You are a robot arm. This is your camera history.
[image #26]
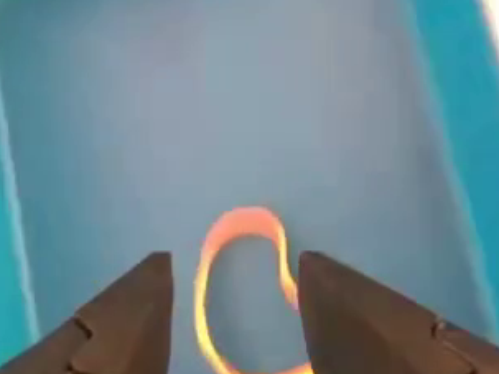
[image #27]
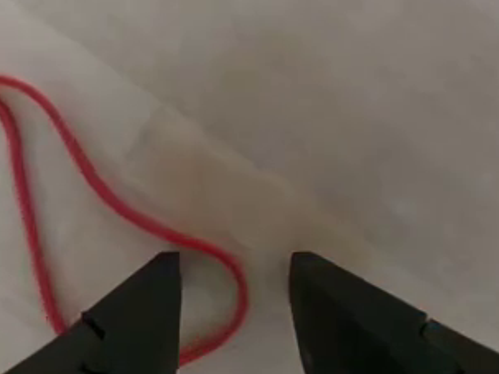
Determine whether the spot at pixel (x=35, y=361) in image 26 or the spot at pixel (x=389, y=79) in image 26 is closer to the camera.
The spot at pixel (x=35, y=361) in image 26.
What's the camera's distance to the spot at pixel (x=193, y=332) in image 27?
112mm.
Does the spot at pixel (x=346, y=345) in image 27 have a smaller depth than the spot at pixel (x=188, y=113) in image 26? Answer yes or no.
Yes.
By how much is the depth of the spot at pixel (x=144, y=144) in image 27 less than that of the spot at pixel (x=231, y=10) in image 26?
100mm.
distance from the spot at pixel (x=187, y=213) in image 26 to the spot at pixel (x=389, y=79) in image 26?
86mm.
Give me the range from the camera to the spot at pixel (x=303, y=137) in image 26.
194mm.
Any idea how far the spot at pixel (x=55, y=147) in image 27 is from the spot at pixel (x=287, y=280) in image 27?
54mm.
